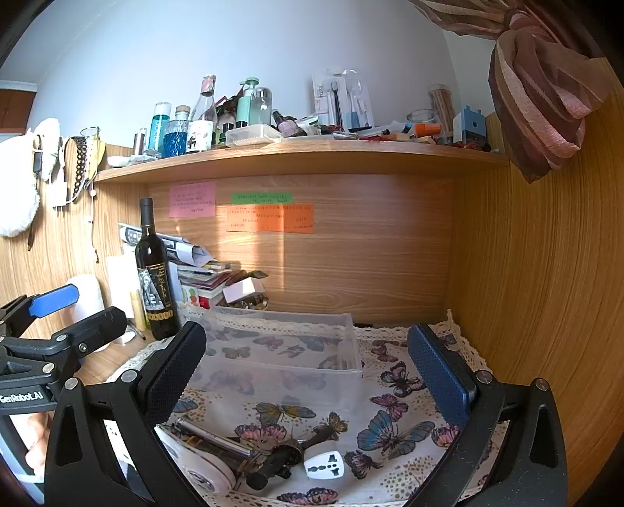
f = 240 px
Input: Between the point at (324, 274) and the white travel adapter at (325, 465), what's the distance? (in centimeters) Leave out the unit.
Output: 40
Input: Using depth, how far is the point at (247, 341) from the point at (280, 183)? (in centimeters) Leave out the unit.
Output: 33
Input: Where along the depth axis is the white travel adapter at (325, 465), counting from the camera? (in centimeters) Leave out the unit.
Output: 17
Input: Give the depth of the point at (247, 341) relative to the camera. (in centimeters) Leave out the unit.
Output: 44
Input: closer to camera: the point at (280, 183) or the point at (337, 323)?
Output: point at (337, 323)
Input: does the point at (391, 169) sit closer to the lens than the point at (324, 274) does
Output: Yep
